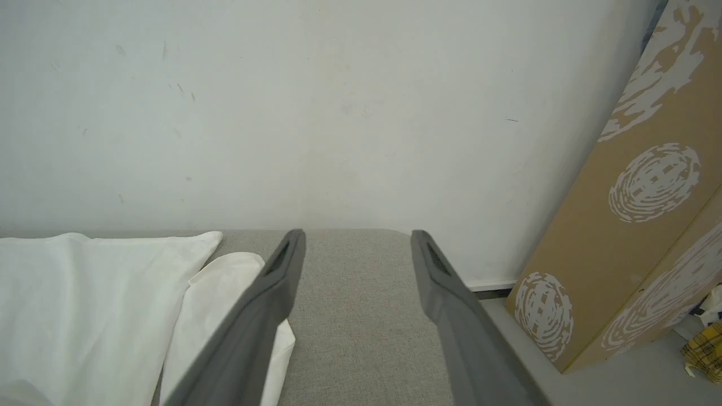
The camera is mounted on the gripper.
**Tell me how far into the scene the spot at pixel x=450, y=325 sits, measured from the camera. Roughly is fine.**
0.07 metres.

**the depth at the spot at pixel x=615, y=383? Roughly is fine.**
0.66 metres.

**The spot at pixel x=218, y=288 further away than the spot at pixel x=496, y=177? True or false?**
False.

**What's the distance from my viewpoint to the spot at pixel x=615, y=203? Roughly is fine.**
0.59 metres.

